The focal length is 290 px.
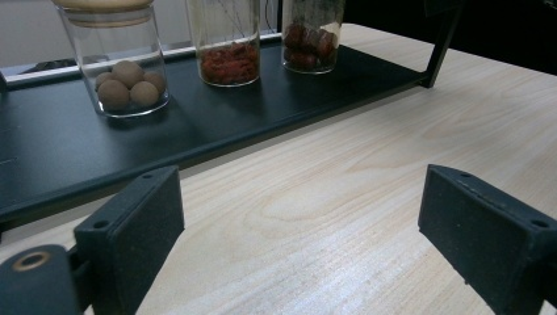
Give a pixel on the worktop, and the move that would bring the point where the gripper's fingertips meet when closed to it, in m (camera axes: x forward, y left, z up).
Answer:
(367, 171), offset (0.087, -0.053, -0.002)

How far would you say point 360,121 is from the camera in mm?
256

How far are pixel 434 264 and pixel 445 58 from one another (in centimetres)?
36.6

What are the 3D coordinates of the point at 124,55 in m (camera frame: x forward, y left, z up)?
(0.207, 0.113, 0.075)

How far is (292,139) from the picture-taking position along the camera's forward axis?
230 mm

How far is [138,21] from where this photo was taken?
203 mm

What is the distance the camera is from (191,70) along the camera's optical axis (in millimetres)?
321

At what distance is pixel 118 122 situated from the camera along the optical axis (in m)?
0.23

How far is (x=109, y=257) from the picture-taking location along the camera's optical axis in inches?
2.41

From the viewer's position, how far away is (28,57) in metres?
1.22

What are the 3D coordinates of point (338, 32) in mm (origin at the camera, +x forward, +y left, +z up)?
(310, -65, 137)

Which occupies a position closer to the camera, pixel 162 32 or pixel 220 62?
pixel 220 62

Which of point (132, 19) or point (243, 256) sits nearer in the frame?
point (243, 256)

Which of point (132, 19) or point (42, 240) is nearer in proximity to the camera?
point (42, 240)

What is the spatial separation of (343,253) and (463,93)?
26.3cm

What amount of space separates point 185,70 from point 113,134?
13.5 centimetres

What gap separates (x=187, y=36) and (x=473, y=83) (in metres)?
1.51

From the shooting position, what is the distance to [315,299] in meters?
0.13
